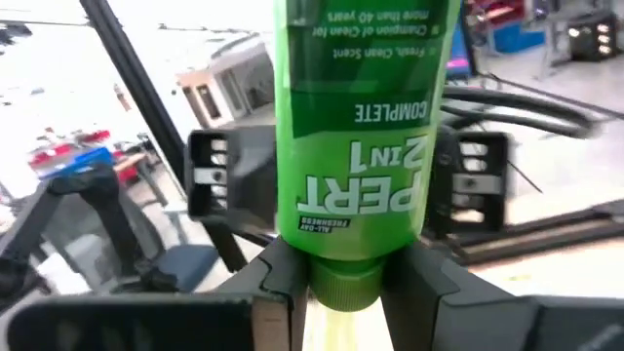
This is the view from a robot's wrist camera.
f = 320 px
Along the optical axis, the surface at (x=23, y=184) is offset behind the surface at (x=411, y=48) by 3161 millimetres.
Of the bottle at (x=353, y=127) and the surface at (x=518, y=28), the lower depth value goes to the bottle at (x=353, y=127).
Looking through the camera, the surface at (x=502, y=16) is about 4868 millimetres away.
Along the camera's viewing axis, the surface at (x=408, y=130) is 69 millimetres out.
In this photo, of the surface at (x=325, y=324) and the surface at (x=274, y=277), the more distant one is the surface at (x=325, y=324).
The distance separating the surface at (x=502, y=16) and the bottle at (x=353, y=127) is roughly 6182 millimetres.
